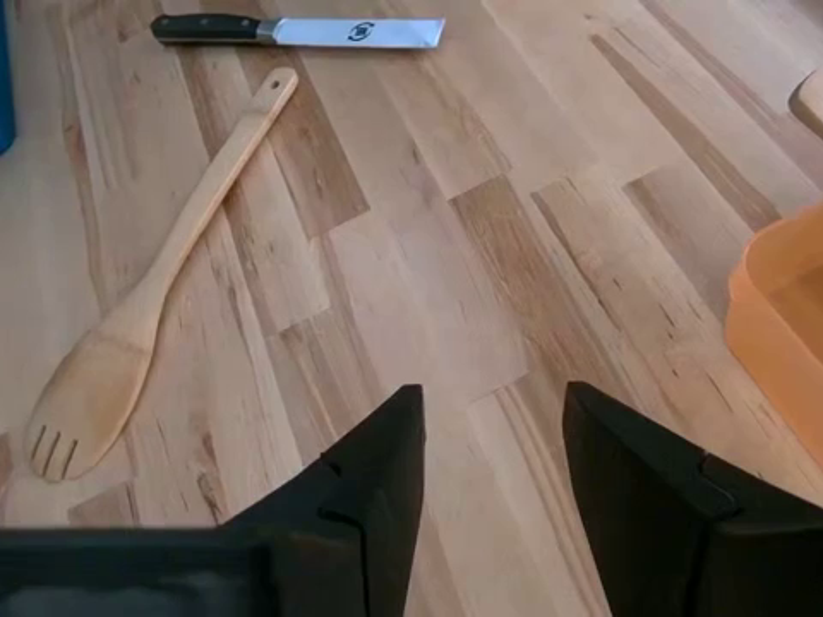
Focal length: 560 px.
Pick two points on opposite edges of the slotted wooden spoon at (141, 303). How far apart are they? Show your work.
Physical span ≈ 30.2 cm
Endpoints: (45, 477), (269, 74)
Span in pixels = √((269 - 45)² + (477 - 74)²) = 461 px
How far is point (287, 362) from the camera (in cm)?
31.3
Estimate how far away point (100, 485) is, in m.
0.304
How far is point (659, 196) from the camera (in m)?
0.311
